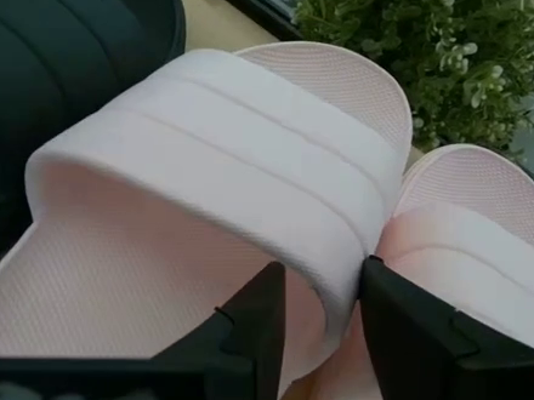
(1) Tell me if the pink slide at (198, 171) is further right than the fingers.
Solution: No
